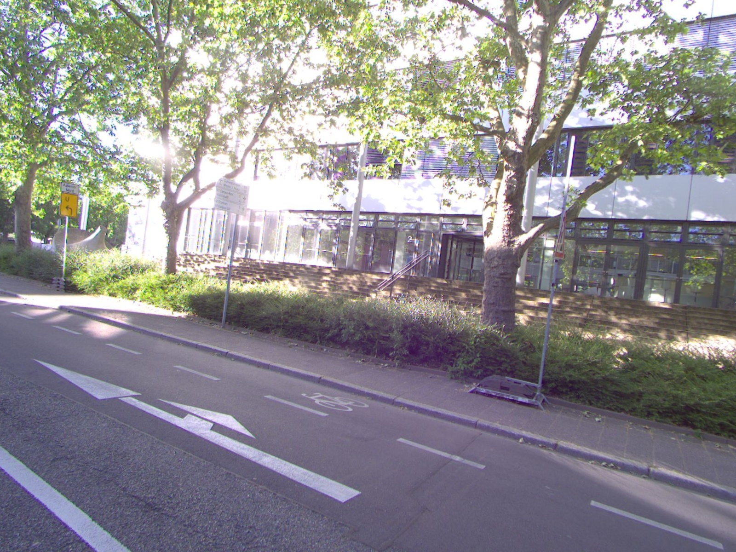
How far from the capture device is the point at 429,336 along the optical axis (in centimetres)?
870

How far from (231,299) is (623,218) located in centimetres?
1565

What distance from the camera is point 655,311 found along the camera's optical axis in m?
14.0

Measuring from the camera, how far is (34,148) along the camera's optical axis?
19.0 metres

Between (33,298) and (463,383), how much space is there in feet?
40.6

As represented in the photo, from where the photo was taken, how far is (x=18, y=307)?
11.0m

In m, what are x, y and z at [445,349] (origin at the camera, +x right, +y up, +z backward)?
(1.48, -1.36, -8.68)

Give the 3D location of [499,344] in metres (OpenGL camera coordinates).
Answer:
(2.34, -1.18, -8.09)

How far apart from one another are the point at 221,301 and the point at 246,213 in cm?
240

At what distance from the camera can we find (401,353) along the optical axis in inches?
348

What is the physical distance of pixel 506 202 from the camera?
870 centimetres

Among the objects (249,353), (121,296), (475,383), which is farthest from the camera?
(121,296)

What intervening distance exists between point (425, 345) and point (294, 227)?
20.8 meters

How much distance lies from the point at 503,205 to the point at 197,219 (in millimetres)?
29065

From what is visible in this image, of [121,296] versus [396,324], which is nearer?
[396,324]

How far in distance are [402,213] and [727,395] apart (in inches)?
708

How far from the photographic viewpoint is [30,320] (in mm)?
9421

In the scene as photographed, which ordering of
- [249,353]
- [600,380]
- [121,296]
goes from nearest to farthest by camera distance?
[600,380], [249,353], [121,296]

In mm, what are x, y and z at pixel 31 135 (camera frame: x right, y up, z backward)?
(-14068, 5673, -18881)

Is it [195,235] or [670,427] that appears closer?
[670,427]

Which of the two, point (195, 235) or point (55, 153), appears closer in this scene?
point (55, 153)

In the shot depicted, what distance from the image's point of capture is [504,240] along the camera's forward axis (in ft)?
28.6

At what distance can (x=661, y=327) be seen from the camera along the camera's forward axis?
13.1 metres
